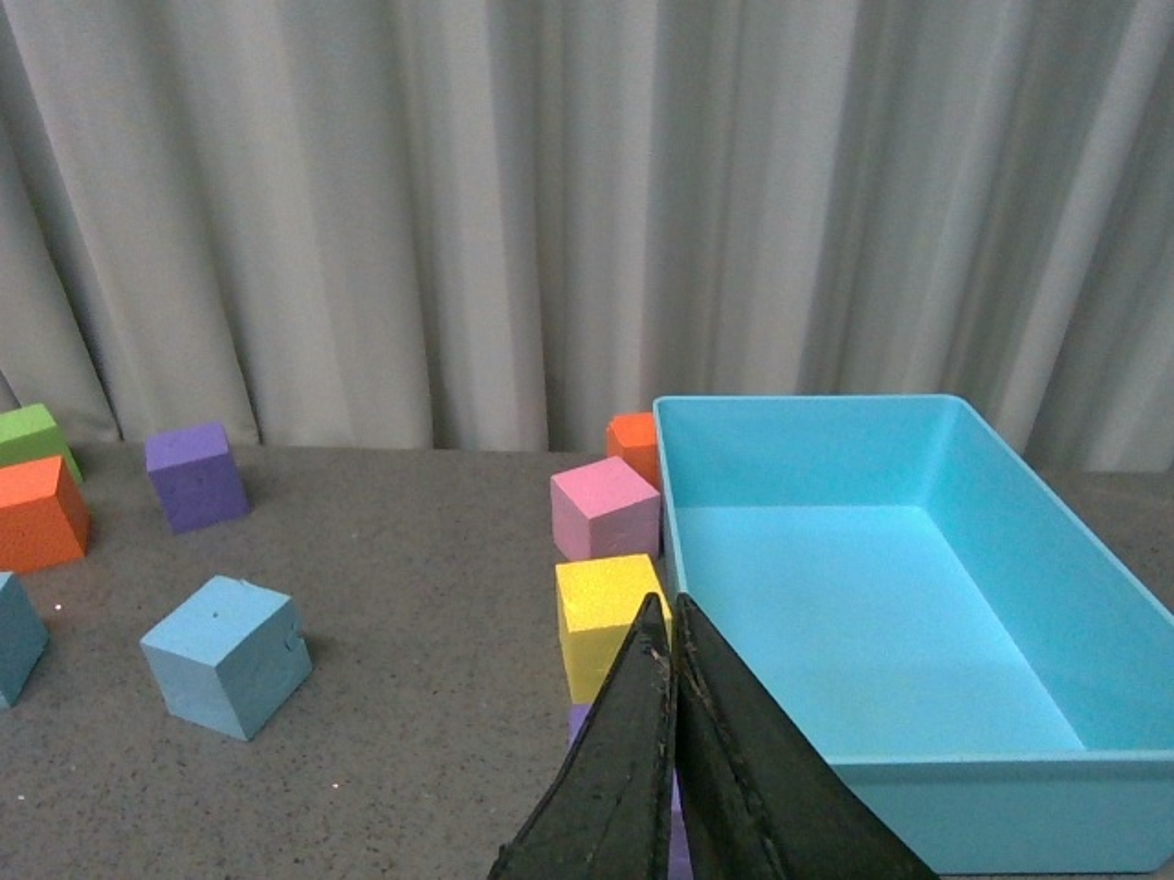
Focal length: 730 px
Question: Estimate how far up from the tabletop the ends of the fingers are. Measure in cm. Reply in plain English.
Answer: The drop is 28.7 centimetres.

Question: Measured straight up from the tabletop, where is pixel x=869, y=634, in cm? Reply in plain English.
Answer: Its height is 0.0 centimetres.

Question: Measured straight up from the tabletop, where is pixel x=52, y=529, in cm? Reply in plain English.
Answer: It's 3.2 centimetres up.

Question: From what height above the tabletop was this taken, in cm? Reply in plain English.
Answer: It's 35.7 centimetres up.

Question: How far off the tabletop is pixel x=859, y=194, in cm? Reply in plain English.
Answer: Its height is 22.9 centimetres.

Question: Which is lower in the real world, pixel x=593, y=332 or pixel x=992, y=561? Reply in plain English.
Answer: Pixel x=992, y=561 is lower.

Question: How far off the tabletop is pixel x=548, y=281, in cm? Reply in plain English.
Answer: It's 15.5 centimetres up.

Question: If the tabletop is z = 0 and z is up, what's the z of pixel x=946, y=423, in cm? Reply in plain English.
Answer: Its height is 8.0 centimetres.

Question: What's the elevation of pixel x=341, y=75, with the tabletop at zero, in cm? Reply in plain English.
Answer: It's 32.6 centimetres up.

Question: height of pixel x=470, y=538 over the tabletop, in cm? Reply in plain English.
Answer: Its height is 0.0 centimetres.

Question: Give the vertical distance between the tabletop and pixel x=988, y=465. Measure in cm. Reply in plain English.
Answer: Its height is 8.3 centimetres.

